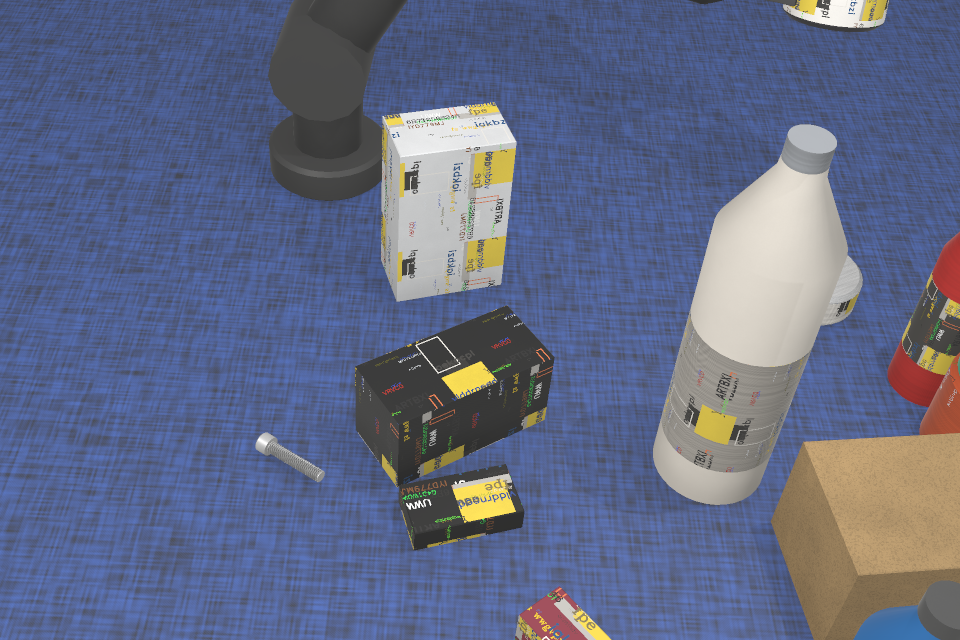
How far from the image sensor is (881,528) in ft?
2.517

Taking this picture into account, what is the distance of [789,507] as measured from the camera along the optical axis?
847 mm

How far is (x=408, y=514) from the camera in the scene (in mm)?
841

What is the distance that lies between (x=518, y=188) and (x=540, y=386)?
31.1 centimetres

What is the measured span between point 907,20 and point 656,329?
68.7 centimetres

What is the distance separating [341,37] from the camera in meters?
1.018

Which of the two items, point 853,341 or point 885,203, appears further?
point 885,203

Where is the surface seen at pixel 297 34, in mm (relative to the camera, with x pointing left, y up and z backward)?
(159, 249, -1014)

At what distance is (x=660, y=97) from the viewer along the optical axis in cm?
129.1

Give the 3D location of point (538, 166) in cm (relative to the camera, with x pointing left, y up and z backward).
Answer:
(-6.0, 15.7, -118.5)

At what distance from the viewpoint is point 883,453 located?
0.814m

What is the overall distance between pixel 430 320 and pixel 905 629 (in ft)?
1.639

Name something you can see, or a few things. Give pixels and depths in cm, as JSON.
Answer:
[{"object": "bolt", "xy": [287, 456], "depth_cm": 88.4}]

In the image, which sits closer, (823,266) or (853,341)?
(823,266)

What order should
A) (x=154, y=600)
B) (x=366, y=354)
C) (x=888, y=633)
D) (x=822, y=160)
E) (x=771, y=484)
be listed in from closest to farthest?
(x=888, y=633) → (x=822, y=160) → (x=154, y=600) → (x=771, y=484) → (x=366, y=354)

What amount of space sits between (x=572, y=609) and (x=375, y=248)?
0.433 meters

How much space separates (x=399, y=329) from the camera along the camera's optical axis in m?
1.005

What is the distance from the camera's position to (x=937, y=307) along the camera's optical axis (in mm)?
921
